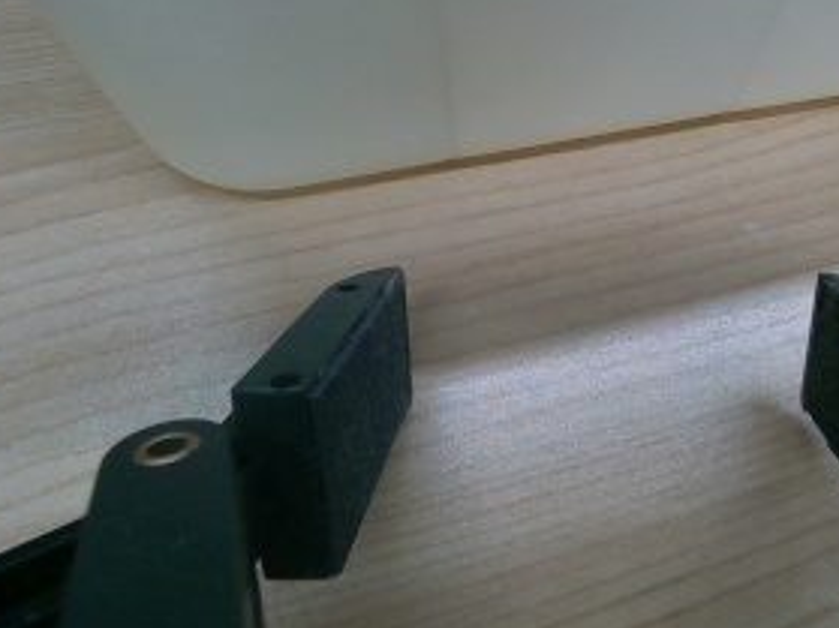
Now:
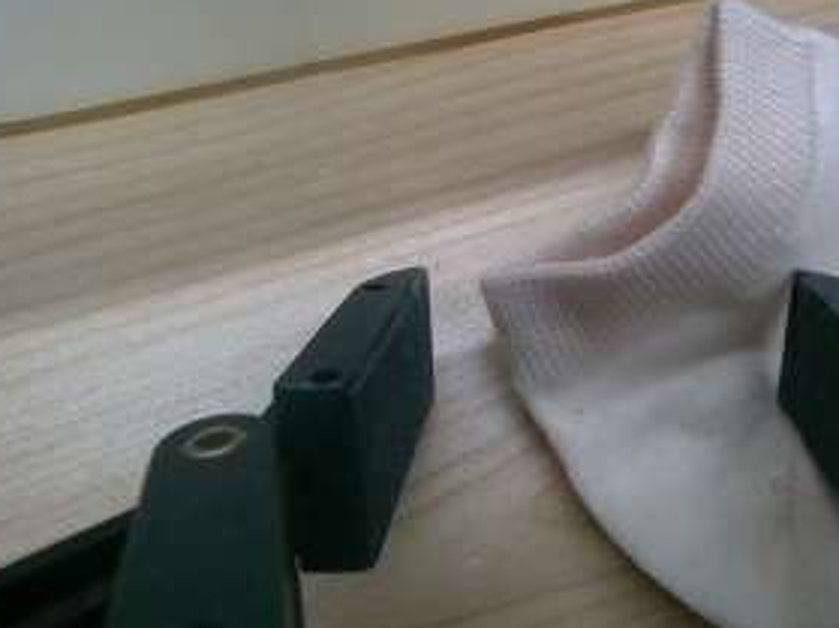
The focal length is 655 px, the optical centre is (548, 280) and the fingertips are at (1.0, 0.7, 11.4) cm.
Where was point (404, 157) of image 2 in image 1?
[824, 217]
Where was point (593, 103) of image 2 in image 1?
out of view
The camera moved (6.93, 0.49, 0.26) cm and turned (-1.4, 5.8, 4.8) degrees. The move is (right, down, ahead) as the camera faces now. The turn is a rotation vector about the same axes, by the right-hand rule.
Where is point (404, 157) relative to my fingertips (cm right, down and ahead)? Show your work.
Match in image 1: (824, 217)
Lens distortion: small
Without the rotation = (824, 217) rotated by (1.4, -5.8, -4.8) degrees = (743, 184)
Parallax in x = 743 - 404 = 339 px
Pixels from centre = 743 - 548 = 195 px
Depth = (focal length * move right - pixels from centre * move ahead) / parallax = (655 * 6.93 - 195 * 0.26) / 339 = (4539.15 - 50.7) / 339 = 4488.45 / 339 = 13.2 cm
Right of the camera = (x - centre x) * depth / focal length = (404 - 548) * 13.2 / 655 = -2.9 cm
Down from the camera = (y - centre y) * depth / focal length = (157 - 280) * 13.2 / 655 = -2.5 cm
From the fingertips = (right, down, depth) - fingertips = (-2.9, -2.5, 13.2) - (1.0, 0.7, 11.4) = (-3.9, -3.2, 1.8) cm
Between the fingers? no
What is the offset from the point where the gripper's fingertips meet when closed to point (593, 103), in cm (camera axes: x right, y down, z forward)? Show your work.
Match in image 1: out of view, so can't triangulate
Estimated depth: about 14.4 cm
Right of the camera = (x - centre x) * depth / focal length = (593 - 548) * 14.4 / 655 = 1.0 cm
Down from the camera = (y - centre y) * depth / focal length = (103 - 280) * 14.4 / 655 = -3.9 cm
From the fingertips = (right, down, depth) - fingertips = (1.0, -3.9, 14.4) - (1.0, 0.7, 11.4) = (0.0, -4.6, 3.0) cm
Between the fingers? no
